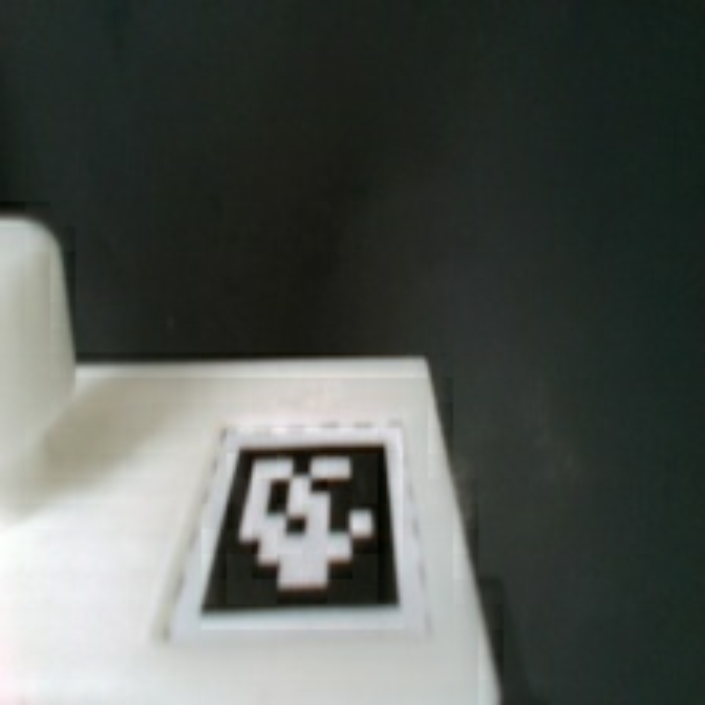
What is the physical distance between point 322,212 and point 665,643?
5.09 inches

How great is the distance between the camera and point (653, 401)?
135 millimetres

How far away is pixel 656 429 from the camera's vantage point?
0.450ft

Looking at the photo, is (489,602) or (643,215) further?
(489,602)

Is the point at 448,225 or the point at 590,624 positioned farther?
the point at 590,624

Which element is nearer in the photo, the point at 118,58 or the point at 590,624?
the point at 118,58

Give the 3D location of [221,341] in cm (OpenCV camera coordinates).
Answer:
(-3.6, -0.1, 13.1)

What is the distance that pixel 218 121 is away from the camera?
0.12 m

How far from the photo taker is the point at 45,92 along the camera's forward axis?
0.12 meters

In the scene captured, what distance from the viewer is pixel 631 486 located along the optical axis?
14.1 centimetres

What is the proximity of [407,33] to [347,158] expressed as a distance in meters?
0.02

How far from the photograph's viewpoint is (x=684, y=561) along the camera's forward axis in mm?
147

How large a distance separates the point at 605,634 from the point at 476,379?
66mm

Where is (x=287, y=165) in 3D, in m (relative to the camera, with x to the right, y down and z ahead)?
(-0.017, -0.025, 0.121)

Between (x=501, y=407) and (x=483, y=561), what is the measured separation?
0.095ft

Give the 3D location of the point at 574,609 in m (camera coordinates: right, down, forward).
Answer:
(0.066, 0.045, 0.151)

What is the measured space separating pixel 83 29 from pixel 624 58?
0.12 metres

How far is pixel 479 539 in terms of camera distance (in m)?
0.14

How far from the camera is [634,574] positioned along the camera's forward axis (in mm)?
148

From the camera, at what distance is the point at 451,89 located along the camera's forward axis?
4.59 inches

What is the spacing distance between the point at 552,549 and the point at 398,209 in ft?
0.24
